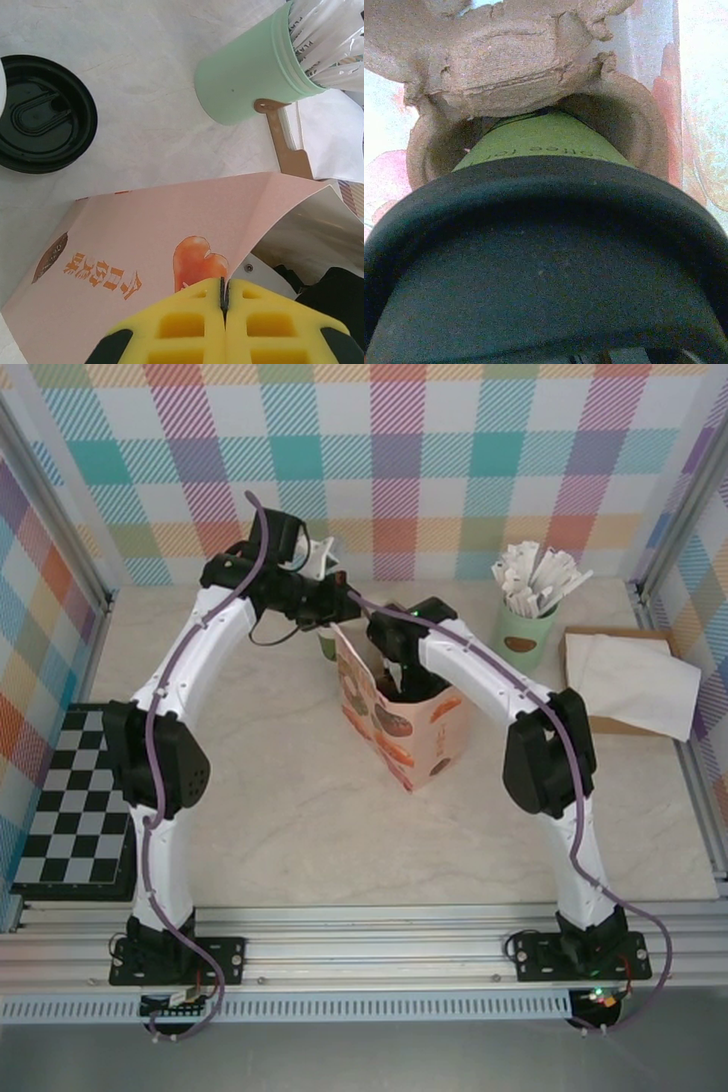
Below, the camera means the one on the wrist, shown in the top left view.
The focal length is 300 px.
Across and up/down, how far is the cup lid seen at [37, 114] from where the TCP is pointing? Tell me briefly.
You'd go 15.6 cm to the left and 1.5 cm up.
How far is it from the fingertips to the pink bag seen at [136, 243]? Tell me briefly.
Around 7.9 cm to the pink bag seen at [136, 243].
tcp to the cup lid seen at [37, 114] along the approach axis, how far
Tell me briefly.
18.1 cm forward.
